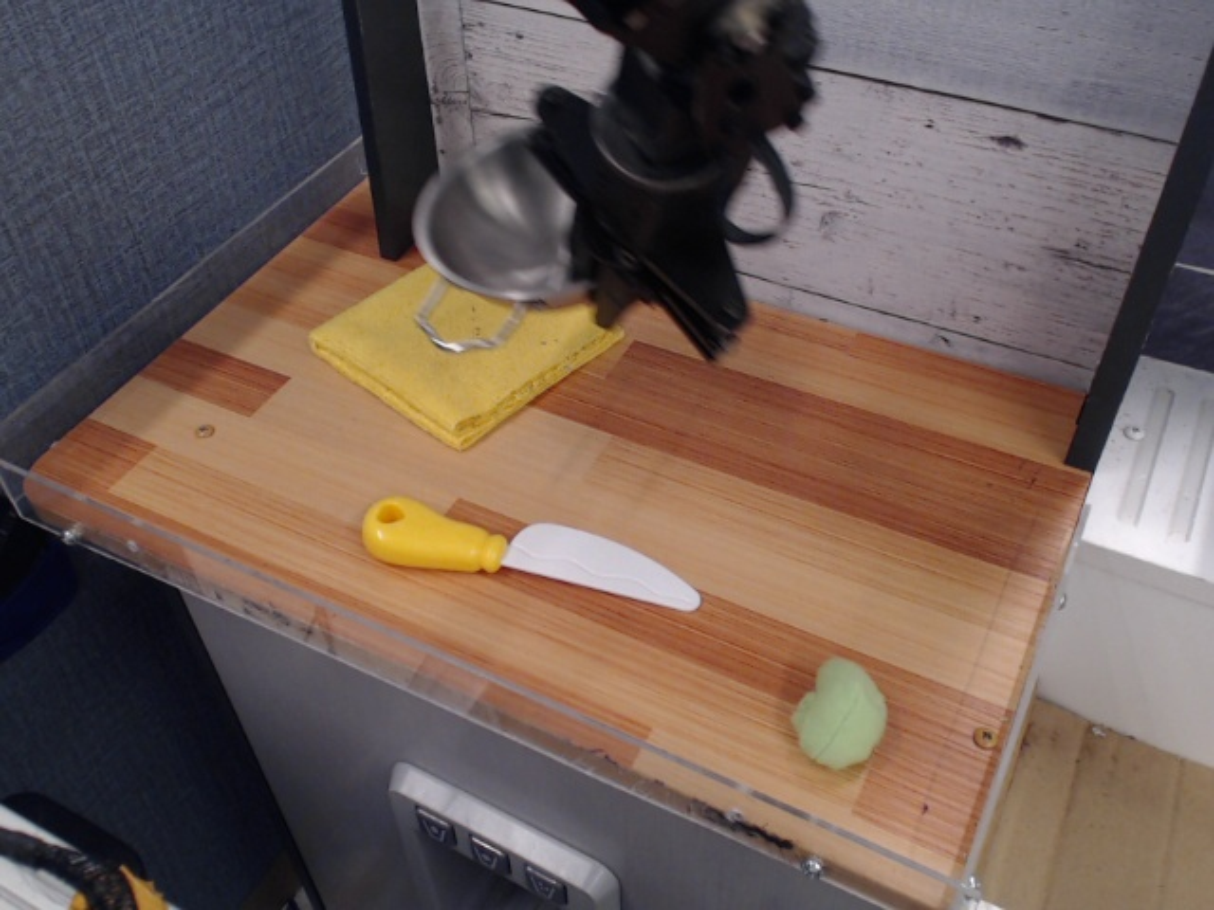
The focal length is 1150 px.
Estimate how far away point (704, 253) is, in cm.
37.0
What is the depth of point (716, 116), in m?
0.29
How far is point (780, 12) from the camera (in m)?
0.27
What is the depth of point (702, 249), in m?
0.37
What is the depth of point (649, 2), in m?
0.24
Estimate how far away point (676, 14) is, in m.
0.25
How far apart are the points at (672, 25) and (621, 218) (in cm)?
11.8
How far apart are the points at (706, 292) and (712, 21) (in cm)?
12.0
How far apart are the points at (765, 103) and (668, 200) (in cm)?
5.2
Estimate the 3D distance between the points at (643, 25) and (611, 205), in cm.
12.2
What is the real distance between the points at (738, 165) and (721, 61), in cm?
9.7
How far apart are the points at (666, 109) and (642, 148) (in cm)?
2.6
